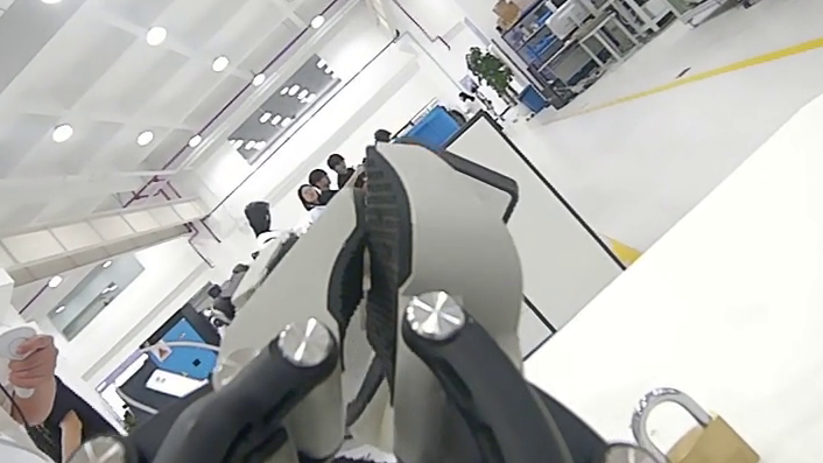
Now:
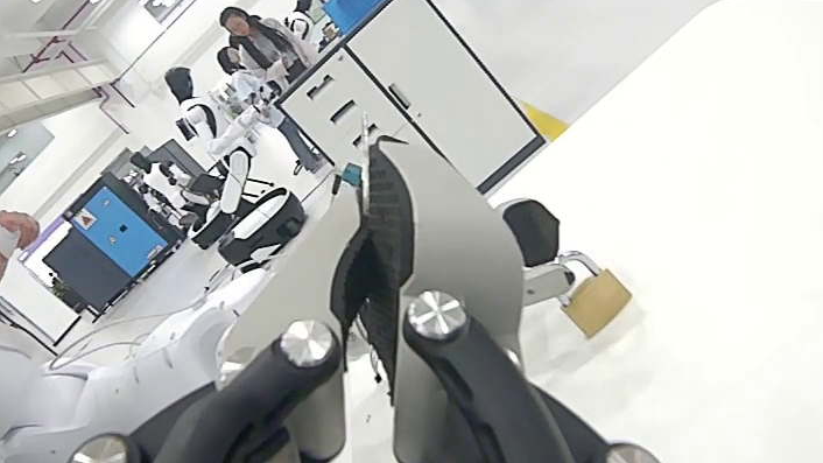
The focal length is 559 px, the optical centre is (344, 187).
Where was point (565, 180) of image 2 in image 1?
[647, 302]
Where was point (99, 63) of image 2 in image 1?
[192, 200]
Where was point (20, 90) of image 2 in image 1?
[119, 223]
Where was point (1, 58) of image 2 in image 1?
[106, 194]
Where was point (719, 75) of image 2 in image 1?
out of view
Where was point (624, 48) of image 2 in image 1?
[723, 181]
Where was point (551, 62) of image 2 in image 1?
[644, 198]
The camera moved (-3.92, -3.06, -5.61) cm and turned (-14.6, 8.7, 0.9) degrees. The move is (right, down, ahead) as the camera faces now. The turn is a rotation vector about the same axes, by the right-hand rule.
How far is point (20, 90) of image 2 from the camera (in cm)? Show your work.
In image 1: (119, 223)
Lens distortion: too large to triangulate
Depth ≈ 588.2 cm
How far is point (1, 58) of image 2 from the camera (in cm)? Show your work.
In image 1: (106, 194)
Lens distortion: too large to triangulate
Depth ≈ 576.2 cm
